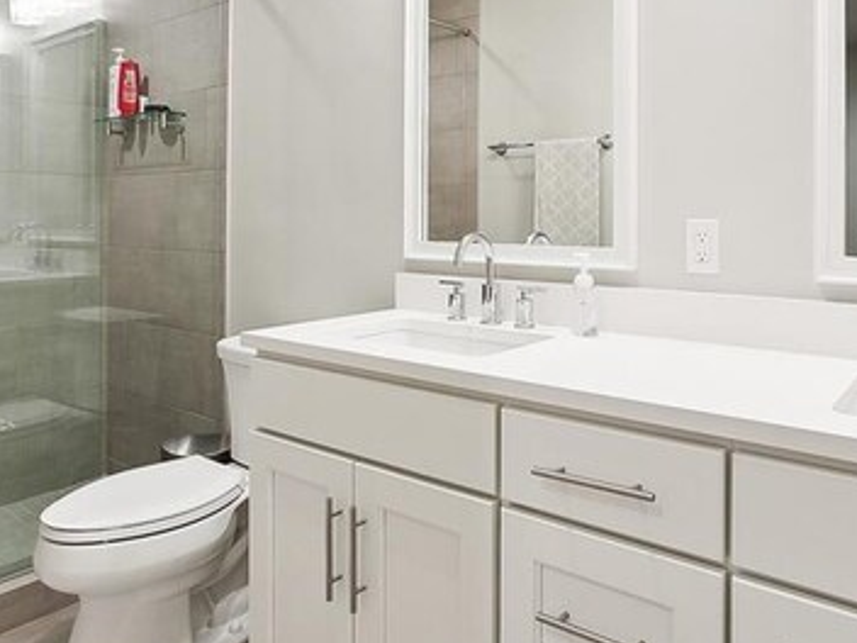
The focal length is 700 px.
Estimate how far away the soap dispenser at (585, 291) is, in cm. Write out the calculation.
Edges: (583, 256), (587, 336)
Real span ≈ 17.6 cm
Span in the image = √((587 - 583)² + (336 - 256)²) = 80 px
Distance = focal length · real span / span in the image = 700 · 17.6 / 80 = 154.0 cm
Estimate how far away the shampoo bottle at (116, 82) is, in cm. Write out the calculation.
Edges: (117, 47), (113, 118)
Real span ≈ 25.3 cm
Span in the image = √((117 - 113)² + (118 - 47)²) = 71 px
Distance = focal length · real span / span in the image = 700 · 25.3 / 71 = 249.4 cm
